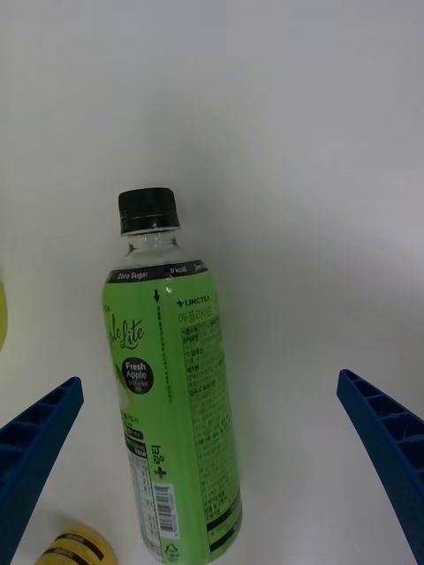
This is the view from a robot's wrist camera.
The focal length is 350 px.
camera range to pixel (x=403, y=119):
174 millimeters
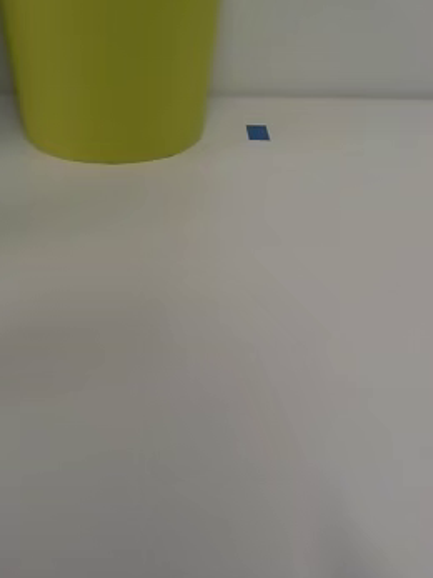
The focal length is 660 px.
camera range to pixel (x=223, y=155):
545 millimeters
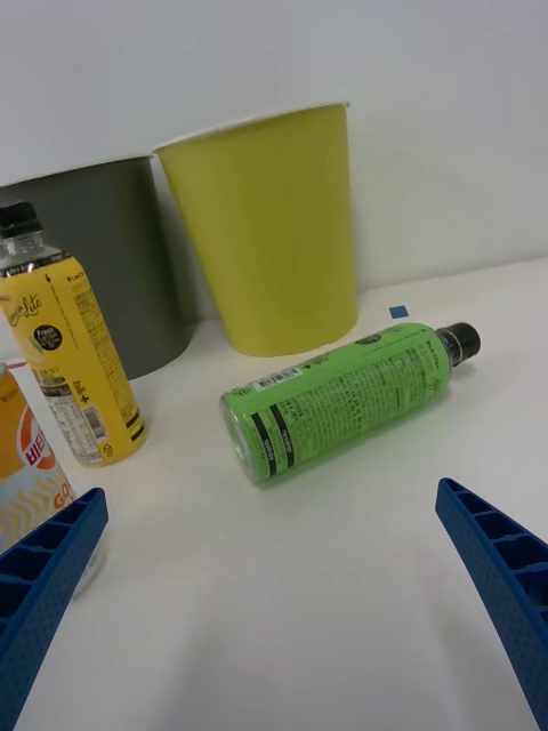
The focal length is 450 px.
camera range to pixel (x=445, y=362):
320 millimeters
